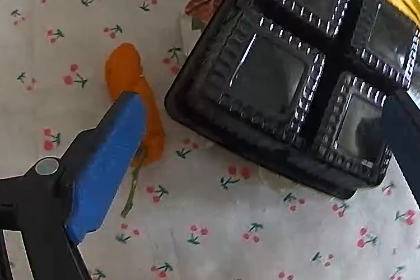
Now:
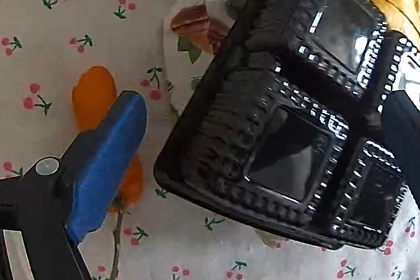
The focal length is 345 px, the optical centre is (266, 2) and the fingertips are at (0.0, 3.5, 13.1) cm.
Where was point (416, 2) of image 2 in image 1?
out of view
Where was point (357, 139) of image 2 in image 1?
[338, 73]
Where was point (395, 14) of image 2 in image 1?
out of view
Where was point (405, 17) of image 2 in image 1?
out of view
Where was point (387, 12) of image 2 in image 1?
out of view
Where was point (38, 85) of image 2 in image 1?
[77, 65]
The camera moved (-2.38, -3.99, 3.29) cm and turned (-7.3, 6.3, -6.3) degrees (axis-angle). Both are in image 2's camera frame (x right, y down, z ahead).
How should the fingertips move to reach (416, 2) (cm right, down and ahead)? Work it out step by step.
In image 1: out of view, so can't triangulate
Estimated depth ≈ 19.3 cm
Right of the camera ≈ 9.0 cm
Down from the camera ≈ 0.0 cm
From the fingertips = (right, down, depth) − fingertips = (9.0, 0.0, 19.3) − (0.0, 3.5, 13.1) = (9.0, -3.5, 6.2) cm
Would closing now pinch that exact spot? no
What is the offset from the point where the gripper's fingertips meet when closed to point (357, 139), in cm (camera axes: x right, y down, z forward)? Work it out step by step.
In image 1: (338, 73)
Lens distortion: too large to triangulate
Estimated depth ≈ 12.0 cm
Right of the camera ≈ 3.4 cm
Down from the camera ≈ 5.2 cm
From the fingertips = (right, down, depth) − fingertips = (3.4, 5.2, 12.0) − (0.0, 3.5, 13.1) = (3.4, 1.7, -1.1) cm
Would closing now pinch that exact spot? maybe
